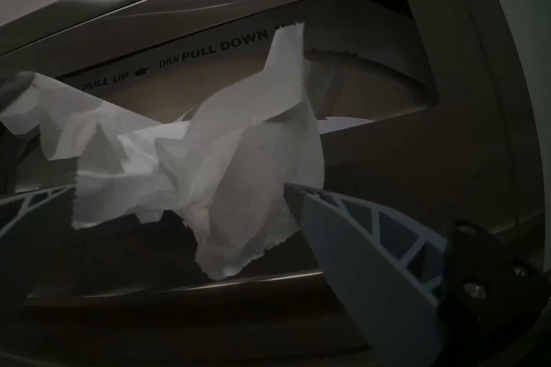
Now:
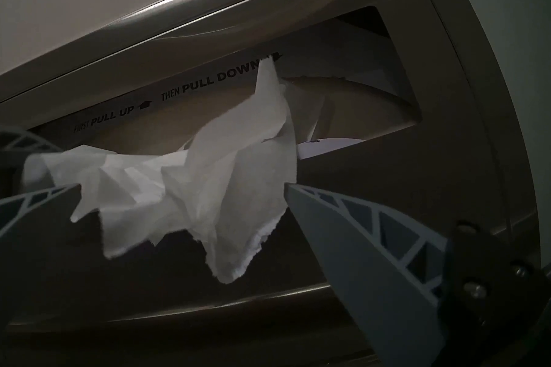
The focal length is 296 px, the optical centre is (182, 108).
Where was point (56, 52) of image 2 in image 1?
[48, 10]
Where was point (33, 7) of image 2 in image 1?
out of view
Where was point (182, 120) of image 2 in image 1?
[179, 90]
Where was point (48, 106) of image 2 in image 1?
[37, 67]
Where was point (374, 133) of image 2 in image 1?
[383, 115]
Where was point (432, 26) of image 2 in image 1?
[453, 5]
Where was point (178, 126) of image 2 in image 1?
[175, 96]
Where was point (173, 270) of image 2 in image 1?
[161, 246]
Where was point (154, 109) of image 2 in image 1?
[150, 78]
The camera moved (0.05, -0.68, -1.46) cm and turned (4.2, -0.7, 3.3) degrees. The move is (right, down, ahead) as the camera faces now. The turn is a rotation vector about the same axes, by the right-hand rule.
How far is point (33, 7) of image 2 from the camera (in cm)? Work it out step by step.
Same point in image 1: out of view, so can't triangulate
Depth ≈ 26.9 cm
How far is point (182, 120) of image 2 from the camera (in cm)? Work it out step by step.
Same point in image 1: (179, 90)
Lens distortion: small
Without the rotation = (179, 90) rotated by (-4.2, 0.7, -3.3) degrees = (182, 112)
Shift in y = 112 − 120 = -8 px, too small to triangulate
Depth ≈ 24.4 cm
